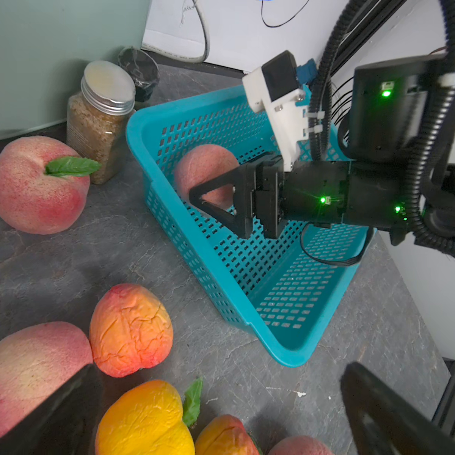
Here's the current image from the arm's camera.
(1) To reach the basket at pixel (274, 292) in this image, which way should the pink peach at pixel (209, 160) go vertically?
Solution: Down.
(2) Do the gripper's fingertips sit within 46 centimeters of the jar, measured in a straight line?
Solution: Yes.
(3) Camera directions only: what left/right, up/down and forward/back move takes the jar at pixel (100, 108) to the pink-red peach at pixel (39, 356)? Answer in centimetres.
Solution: Left: 1.8 centimeters, down: 17.3 centimeters, back: 4.6 centimeters.
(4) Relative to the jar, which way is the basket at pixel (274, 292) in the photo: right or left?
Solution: Right.
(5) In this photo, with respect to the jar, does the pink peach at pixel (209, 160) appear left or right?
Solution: Right.
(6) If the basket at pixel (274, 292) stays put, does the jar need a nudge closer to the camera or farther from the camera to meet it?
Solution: Farther.
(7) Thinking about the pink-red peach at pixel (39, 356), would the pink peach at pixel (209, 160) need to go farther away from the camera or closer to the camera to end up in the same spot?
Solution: Closer.
